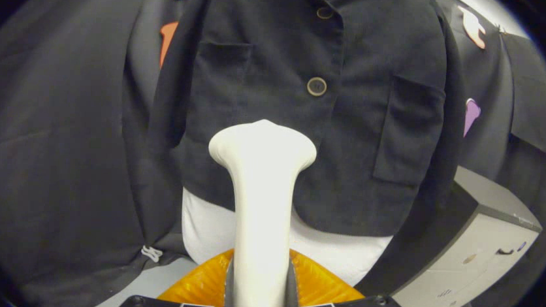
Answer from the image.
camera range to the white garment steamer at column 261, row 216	12.2 cm
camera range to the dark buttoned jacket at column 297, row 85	23.6 cm
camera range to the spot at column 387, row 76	21.9 cm
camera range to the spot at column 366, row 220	24.3 cm
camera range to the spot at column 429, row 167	27.2 cm
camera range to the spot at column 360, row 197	24.1 cm
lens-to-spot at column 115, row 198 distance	77.4 cm
